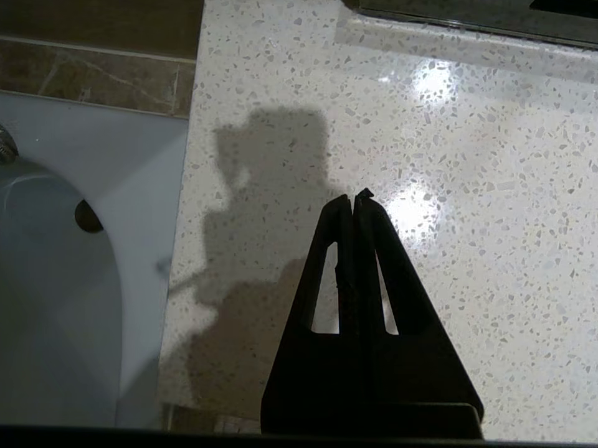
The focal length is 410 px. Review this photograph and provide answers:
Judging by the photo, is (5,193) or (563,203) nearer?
(563,203)

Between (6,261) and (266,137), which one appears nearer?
(266,137)

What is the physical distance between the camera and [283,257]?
0.27 meters

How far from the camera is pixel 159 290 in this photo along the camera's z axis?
1.737ft

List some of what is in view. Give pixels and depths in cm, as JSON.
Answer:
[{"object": "bare speckled tabletop", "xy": [512, 249], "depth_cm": 25.4}]

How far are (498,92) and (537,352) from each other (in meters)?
0.17

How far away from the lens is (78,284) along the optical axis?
1009mm

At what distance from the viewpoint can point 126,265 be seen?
0.54 metres

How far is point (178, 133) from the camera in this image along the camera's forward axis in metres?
0.51

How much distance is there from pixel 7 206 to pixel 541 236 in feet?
3.85

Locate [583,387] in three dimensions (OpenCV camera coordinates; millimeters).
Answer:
(189, 108, 252)

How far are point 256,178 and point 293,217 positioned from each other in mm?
36

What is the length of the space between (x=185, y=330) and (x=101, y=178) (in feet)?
1.09

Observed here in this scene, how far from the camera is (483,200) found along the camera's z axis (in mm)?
254

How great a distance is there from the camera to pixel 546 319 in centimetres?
25.4

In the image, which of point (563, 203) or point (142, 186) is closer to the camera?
point (563, 203)

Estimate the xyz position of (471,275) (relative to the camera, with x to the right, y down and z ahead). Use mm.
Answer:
(114, 34, 258)

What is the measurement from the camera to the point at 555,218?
0.25m
